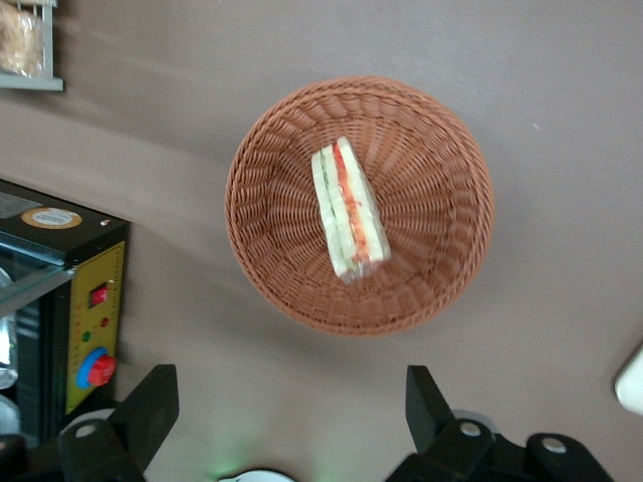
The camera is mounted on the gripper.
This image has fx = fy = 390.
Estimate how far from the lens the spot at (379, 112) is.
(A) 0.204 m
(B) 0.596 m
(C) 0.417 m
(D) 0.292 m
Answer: C
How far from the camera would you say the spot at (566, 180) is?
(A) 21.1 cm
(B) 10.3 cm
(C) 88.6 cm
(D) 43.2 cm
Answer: D
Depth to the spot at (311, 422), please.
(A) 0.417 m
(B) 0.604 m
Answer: B
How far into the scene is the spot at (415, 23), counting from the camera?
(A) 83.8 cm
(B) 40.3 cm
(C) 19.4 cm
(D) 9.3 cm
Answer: B
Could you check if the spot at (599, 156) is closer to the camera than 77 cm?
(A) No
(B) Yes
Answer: B
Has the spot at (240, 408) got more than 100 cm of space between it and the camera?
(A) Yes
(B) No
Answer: B
